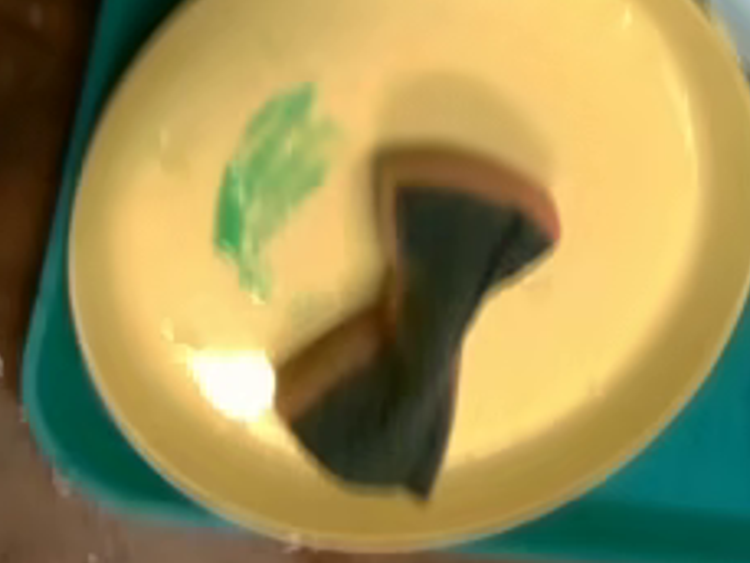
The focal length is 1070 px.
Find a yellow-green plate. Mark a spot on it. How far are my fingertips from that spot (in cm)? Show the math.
Where the fingertips would meet: pixel (390, 526), depth ≈ 9.5 cm
Yellow-green plate: pixel (443, 18), depth ≈ 27.2 cm
Forward = object depth - fingertip depth = 27.2 - 9.5 = 17.7 cm
Right of the fingertips ≈ 1.2 cm
Down from the fingertips ≈ -6.8 cm
Total distance = sqrt(forward^2 + right^2 + down^2) = sqrt(17.7^2 + 1.2^2 + (-6.8)^2) = 19.0 cm
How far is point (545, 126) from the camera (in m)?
0.29
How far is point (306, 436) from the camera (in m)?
0.28
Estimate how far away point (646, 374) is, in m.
0.32
